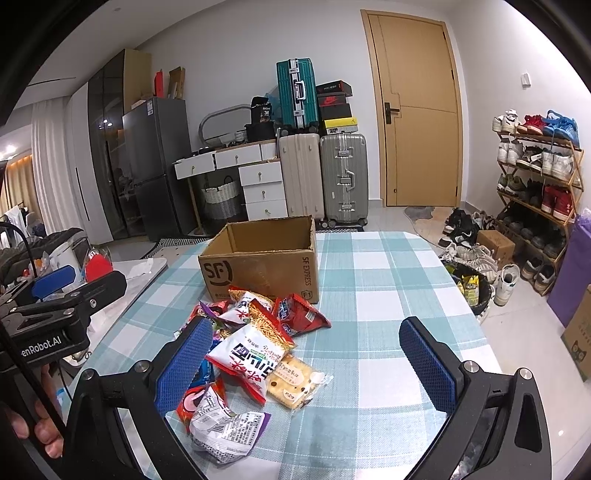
If you stretched a string from pixel 375,185 straight to the cracker pack at 296,384, how long would it be? Answer in inches. Answer in JSON.
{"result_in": 106.5}
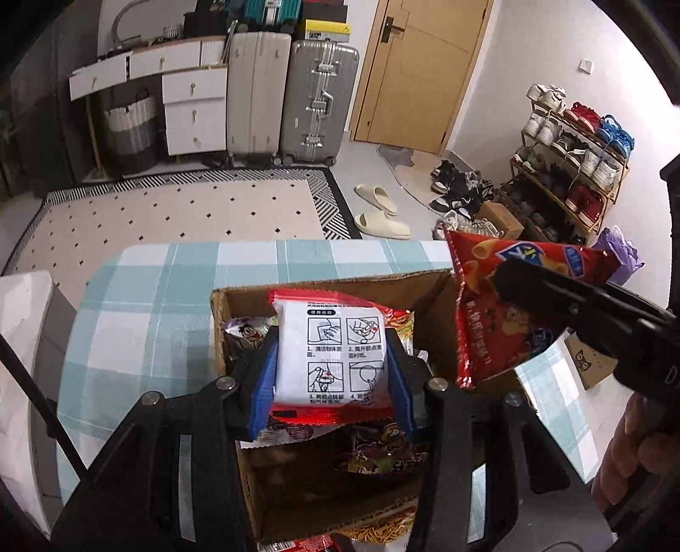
If you stretched a string from the white packet at 329,352 straight to pixel 198,293, how long would it be? Answer in inches. Answer in JSON.
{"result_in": 10.3}
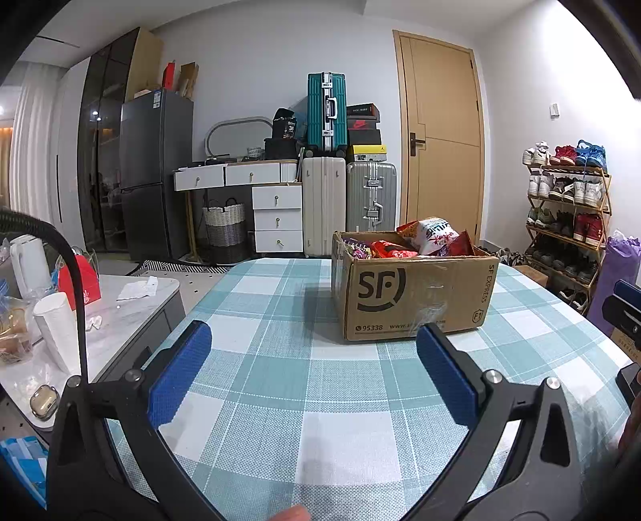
If you stretched a string from the brown cardboard box at 416,292 straight to pixel 291,53, how long would it be? Answer in inches. Answer in JSON.
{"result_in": 114.6}
